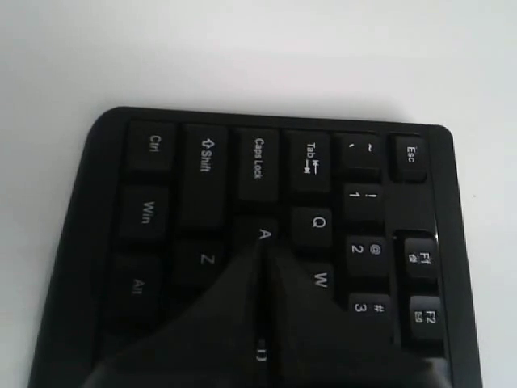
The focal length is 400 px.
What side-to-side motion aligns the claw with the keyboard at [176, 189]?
3.0cm to the left
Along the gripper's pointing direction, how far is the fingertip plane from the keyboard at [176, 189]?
around 2.8cm
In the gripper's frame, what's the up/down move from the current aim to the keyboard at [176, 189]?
2.1cm up
